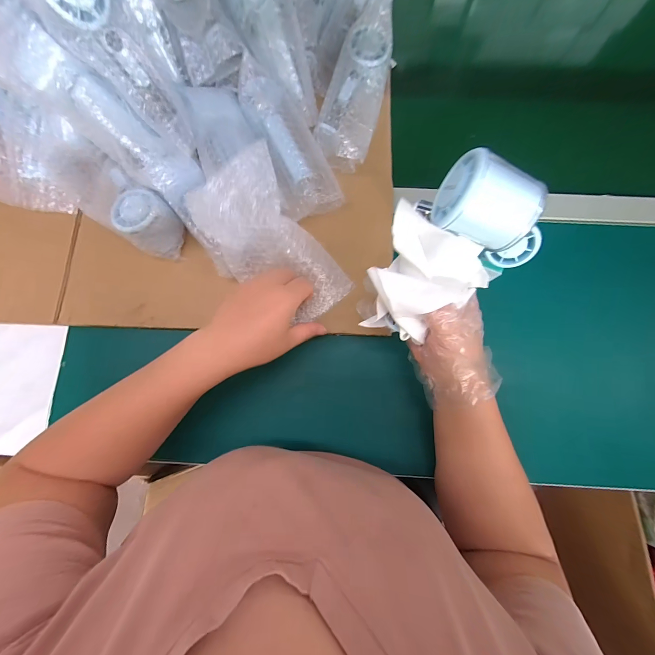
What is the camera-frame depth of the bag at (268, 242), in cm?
34.8
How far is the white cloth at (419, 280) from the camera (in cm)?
23.9
